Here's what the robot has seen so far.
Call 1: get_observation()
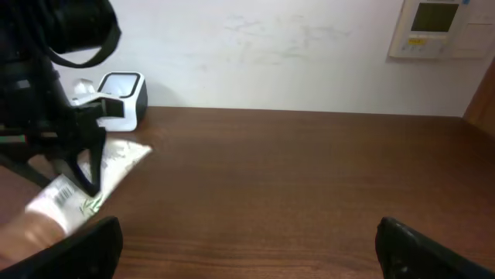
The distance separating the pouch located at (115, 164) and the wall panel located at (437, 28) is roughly 27 in.
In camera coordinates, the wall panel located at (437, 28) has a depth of 21 in.
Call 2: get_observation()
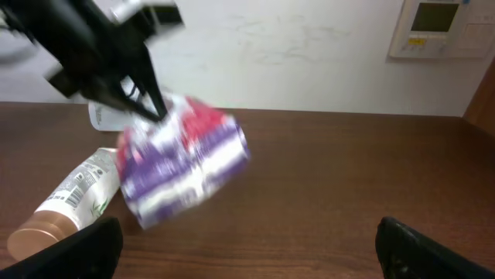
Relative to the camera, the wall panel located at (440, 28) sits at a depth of 21 in.
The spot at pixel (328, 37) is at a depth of 22 in.
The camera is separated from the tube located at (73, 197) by 10 in.
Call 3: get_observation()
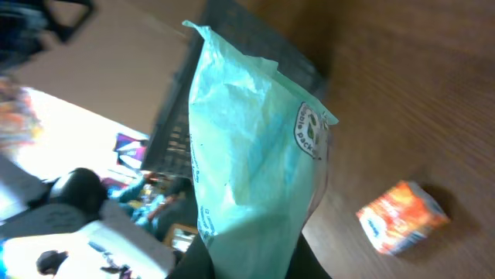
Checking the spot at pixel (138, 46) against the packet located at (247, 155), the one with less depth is the packet located at (247, 155).
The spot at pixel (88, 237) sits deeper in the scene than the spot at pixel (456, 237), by 7 in.
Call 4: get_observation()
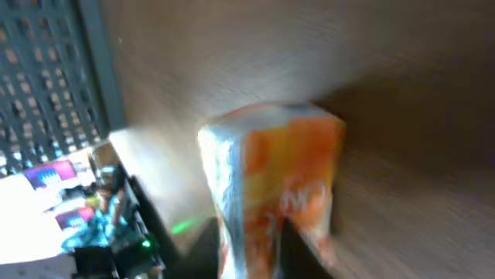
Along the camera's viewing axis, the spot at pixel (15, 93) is 14 in out.
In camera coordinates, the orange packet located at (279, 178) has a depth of 3 in.
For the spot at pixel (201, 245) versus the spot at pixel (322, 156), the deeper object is the spot at pixel (322, 156).
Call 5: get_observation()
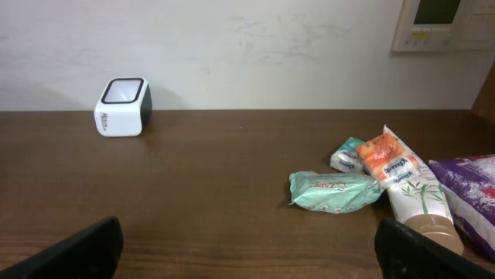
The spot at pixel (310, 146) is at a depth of 19 in.
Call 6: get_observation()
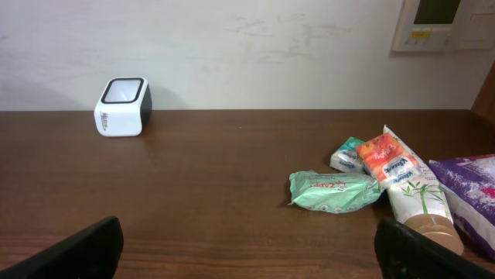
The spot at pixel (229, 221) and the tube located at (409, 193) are 9 in apart.
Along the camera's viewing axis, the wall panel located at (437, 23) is 22 in out.
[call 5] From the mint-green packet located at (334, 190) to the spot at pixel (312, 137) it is 8 in.
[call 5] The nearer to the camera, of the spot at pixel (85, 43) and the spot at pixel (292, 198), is the spot at pixel (292, 198).
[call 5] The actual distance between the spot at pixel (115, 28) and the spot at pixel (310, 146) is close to 19 in.
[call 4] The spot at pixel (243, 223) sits 3 in from the camera.
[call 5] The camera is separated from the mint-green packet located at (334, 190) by 12 in.
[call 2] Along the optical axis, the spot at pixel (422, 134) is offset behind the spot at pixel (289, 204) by 8 in.
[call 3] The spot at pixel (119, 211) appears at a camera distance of 18 in.
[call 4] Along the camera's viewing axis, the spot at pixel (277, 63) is 5 in out.
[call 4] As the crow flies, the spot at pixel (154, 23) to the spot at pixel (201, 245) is 9 in.
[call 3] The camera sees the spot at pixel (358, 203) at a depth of 14 in.
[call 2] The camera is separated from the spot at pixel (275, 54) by 22 in.
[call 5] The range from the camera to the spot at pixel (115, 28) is 21 in.
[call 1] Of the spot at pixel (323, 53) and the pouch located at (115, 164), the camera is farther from the spot at pixel (323, 53).
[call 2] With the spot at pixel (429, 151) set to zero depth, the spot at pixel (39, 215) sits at -10 in.
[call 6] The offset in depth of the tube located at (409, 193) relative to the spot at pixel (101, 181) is -4 in.
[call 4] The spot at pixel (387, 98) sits 3 in from the camera.
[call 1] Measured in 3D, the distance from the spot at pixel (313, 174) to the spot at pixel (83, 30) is 14 in.
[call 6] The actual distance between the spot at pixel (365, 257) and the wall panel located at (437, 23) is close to 22 in.
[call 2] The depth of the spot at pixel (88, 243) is 3 in.
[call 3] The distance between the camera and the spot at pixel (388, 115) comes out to 14 in.
